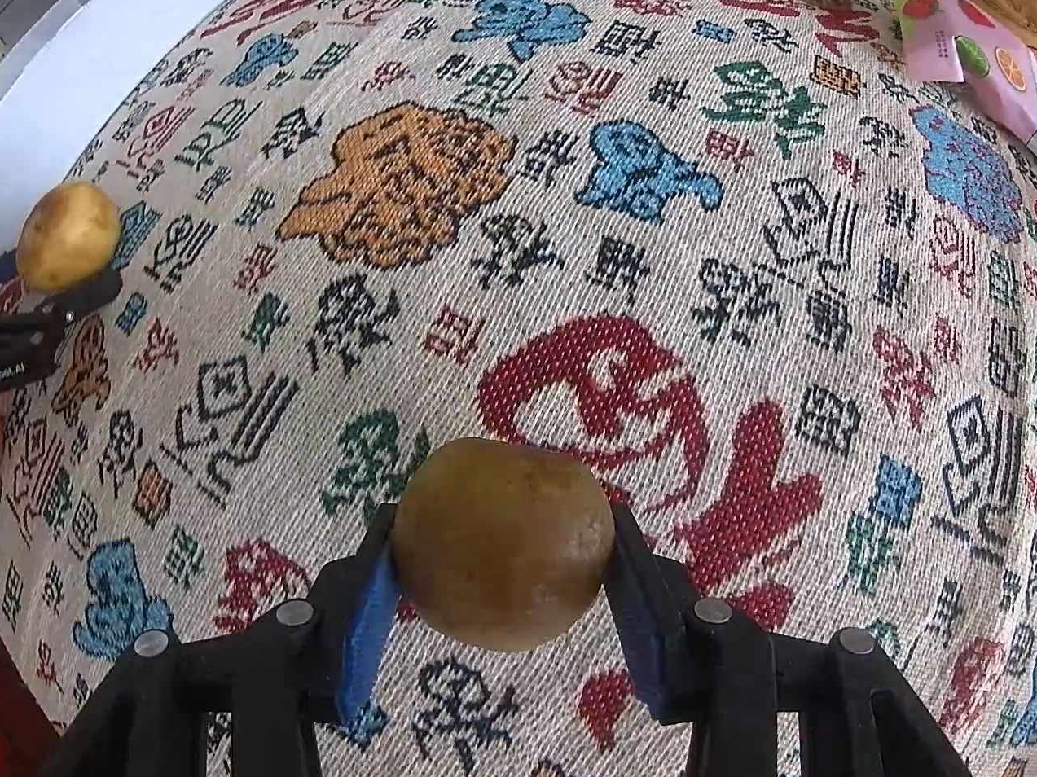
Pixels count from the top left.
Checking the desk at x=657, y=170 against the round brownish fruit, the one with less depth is the round brownish fruit.
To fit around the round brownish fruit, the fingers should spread 4 centimetres.
